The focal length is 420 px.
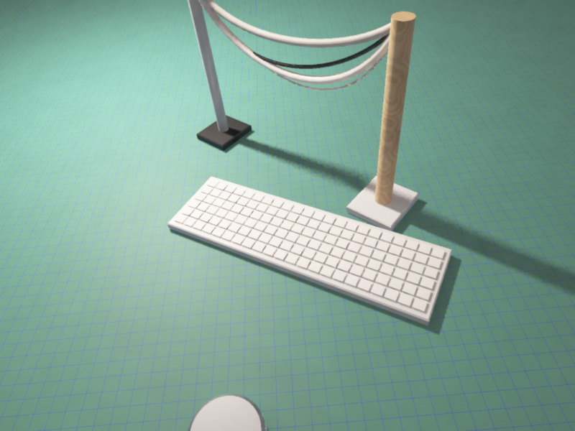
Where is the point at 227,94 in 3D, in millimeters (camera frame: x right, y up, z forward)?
(-143, 289, 1009)

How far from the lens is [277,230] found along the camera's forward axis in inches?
26.55

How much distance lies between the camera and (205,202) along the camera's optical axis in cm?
73.2

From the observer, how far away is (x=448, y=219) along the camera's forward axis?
0.679 m

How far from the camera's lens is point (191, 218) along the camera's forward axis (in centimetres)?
70.6

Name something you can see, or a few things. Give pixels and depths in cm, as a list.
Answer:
- keyboard (318, 247): 64.2 cm

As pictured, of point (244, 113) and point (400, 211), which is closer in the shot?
point (400, 211)

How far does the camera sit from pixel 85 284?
0.649m

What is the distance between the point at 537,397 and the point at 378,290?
21.5 centimetres

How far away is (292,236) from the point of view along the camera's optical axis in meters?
0.658

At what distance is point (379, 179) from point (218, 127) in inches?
14.84

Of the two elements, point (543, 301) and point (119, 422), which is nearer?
point (119, 422)

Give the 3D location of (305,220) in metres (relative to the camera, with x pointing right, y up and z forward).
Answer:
(0.029, -0.008, 0.680)

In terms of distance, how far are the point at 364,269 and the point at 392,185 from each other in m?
0.147

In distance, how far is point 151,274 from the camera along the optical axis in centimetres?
65.1

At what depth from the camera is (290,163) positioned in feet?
2.657

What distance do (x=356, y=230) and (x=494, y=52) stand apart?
27.51 inches

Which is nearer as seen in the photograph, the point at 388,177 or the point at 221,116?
the point at 388,177
